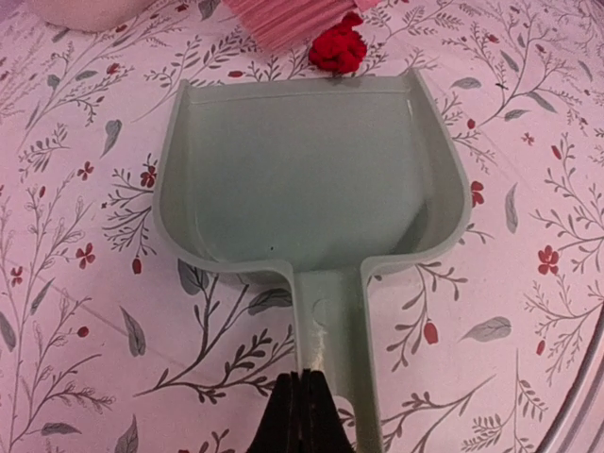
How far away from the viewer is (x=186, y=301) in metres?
0.14

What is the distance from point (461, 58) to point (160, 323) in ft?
0.83

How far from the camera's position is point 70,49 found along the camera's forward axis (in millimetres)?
209

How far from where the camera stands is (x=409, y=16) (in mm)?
204

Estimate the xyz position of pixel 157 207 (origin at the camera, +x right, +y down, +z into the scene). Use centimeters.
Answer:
(-5.8, -0.6, 12.3)

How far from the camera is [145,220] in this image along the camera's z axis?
0.16 m

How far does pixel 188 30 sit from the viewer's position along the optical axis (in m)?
0.20

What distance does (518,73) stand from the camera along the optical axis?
7.41 inches

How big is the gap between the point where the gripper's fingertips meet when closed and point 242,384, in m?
0.05

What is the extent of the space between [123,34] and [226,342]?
248mm

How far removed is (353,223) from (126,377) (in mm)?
137

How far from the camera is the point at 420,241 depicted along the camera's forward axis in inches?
5.82

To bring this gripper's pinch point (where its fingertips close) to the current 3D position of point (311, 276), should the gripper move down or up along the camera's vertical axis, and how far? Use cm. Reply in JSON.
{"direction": "up", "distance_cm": 3.2}

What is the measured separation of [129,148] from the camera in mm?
171

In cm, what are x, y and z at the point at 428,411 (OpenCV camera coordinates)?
(6.1, 8.9, 12.5)

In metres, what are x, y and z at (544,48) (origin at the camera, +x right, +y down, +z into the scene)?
(0.219, -0.155, 0.200)

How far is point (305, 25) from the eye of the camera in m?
0.16

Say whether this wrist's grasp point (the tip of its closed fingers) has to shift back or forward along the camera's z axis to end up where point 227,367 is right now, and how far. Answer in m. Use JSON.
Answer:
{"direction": "forward", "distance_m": 0.041}

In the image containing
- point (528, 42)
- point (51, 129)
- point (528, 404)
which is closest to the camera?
point (528, 404)

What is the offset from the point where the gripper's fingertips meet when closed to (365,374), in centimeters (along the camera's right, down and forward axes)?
(2.2, -0.1, 0.3)

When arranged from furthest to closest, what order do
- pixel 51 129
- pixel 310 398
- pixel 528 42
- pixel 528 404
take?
pixel 528 42
pixel 51 129
pixel 528 404
pixel 310 398

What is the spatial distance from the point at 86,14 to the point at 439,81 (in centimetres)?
27.6

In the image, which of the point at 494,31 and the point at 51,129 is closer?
the point at 51,129

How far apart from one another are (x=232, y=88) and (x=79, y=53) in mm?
163

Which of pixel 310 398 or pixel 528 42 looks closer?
pixel 310 398

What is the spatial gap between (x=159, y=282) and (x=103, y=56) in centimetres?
19.2

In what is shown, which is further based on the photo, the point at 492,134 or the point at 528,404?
the point at 492,134
